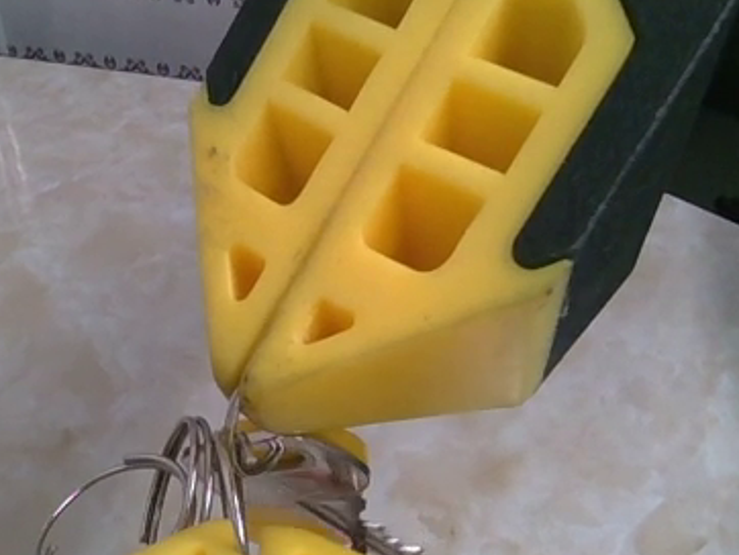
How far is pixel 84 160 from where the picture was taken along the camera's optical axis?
591mm

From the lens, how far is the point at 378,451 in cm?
40.3

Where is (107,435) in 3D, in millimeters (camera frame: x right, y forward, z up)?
(-134, 396, -81)

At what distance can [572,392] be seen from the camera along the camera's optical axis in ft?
1.45

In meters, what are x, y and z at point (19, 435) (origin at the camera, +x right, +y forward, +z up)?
(-0.179, 0.392, -0.082)

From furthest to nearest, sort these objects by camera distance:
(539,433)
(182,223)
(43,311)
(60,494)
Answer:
(182,223), (43,311), (539,433), (60,494)

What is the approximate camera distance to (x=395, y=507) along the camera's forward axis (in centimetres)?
37.9

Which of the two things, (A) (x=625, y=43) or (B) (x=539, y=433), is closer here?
(A) (x=625, y=43)

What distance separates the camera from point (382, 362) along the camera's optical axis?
0.295 feet

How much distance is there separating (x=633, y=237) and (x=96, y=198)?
50.2cm

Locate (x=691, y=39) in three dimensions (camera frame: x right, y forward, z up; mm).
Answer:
(31, 84, 24)

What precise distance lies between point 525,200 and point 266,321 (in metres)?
0.03

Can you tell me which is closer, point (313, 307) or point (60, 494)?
point (313, 307)

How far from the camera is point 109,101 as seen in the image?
660 mm

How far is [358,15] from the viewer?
0.10m

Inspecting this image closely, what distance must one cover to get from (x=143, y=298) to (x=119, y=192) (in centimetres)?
11.9

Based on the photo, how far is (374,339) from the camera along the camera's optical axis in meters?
0.09

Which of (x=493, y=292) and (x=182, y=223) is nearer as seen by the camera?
(x=493, y=292)

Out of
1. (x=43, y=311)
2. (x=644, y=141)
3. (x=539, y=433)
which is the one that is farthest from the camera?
(x=43, y=311)

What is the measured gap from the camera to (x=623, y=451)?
413 mm

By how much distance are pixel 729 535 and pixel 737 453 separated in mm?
49
